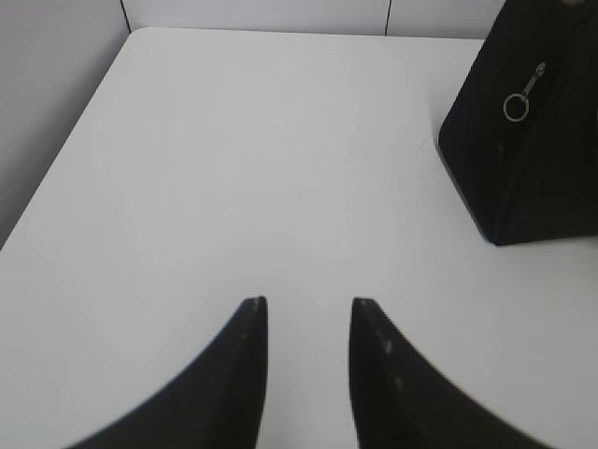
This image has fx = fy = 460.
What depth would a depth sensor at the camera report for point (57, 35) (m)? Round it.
about 0.55 m
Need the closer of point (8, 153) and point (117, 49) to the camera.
point (8, 153)
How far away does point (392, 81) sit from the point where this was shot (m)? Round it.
about 0.61 m
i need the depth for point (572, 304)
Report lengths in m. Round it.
about 0.38 m
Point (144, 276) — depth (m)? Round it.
about 0.41 m
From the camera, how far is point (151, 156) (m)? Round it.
about 0.51 m
